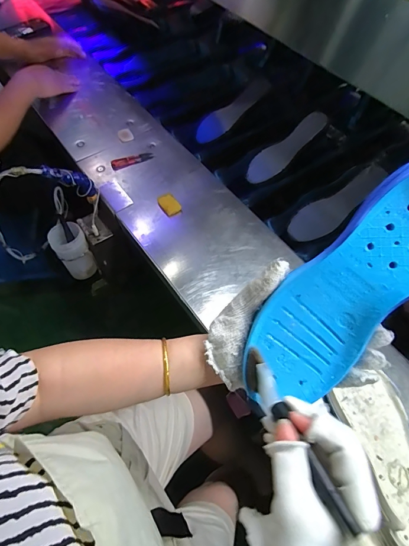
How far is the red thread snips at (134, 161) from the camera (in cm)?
82.4
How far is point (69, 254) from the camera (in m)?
0.77
